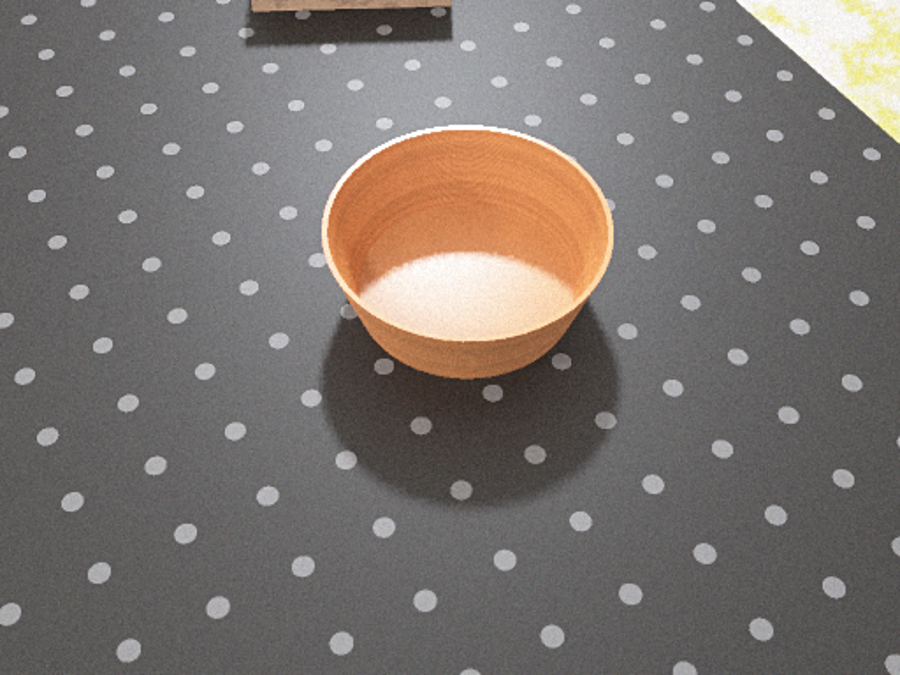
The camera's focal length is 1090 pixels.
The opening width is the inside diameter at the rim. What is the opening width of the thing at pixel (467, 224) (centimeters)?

8.2

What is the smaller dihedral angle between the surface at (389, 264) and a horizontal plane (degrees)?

0

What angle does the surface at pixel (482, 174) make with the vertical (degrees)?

16

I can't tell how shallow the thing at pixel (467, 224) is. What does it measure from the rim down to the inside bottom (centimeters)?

2.7

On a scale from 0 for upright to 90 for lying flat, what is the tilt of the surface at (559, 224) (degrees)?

16

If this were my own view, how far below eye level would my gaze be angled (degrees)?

53

